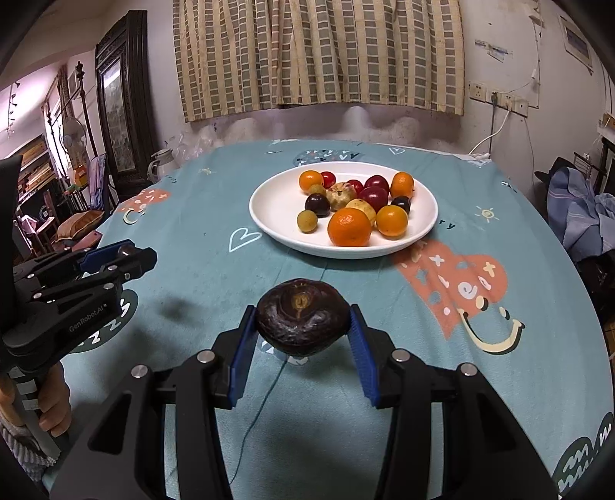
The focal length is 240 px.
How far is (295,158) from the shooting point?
1.675 feet

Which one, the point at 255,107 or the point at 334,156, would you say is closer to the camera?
the point at 334,156

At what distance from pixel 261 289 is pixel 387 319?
0.399 ft

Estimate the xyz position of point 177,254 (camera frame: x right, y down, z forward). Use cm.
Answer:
(-17.1, 0.5, 28.6)

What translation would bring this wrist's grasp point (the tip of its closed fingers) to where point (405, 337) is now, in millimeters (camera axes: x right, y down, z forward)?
(81, 33, 41)

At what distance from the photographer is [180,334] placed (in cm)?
19.0

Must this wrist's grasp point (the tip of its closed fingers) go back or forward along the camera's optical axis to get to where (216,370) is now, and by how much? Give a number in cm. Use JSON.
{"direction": "back", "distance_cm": 6.0}

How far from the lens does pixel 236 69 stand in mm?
916

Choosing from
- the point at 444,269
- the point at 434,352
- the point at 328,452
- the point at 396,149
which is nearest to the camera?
the point at 328,452

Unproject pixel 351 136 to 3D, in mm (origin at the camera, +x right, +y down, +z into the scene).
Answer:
(227, -550, 1023)

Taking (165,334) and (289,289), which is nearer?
(289,289)

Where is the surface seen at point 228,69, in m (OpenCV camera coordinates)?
(-0.396, -0.955, 0.920)

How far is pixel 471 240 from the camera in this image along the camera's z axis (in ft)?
0.807

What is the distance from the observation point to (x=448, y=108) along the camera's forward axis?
2.249ft

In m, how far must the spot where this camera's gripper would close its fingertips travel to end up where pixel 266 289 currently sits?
0.106

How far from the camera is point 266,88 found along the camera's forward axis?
2.782ft

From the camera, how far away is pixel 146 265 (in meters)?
0.159

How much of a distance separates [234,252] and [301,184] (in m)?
0.153

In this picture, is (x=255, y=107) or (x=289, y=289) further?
(x=255, y=107)

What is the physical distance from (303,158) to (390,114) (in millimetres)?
694

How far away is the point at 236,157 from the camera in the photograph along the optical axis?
0.591 meters

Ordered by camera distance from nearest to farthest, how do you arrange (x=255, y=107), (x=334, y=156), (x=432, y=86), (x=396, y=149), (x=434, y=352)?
(x=434, y=352) < (x=334, y=156) < (x=396, y=149) < (x=432, y=86) < (x=255, y=107)

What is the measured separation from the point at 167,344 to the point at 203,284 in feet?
0.261

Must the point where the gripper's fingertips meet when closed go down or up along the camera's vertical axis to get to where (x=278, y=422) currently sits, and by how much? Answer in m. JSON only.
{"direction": "down", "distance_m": 0.079}

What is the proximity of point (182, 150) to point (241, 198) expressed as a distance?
92.7 cm

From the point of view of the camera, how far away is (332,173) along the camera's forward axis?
374mm

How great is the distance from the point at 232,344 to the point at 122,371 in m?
0.178
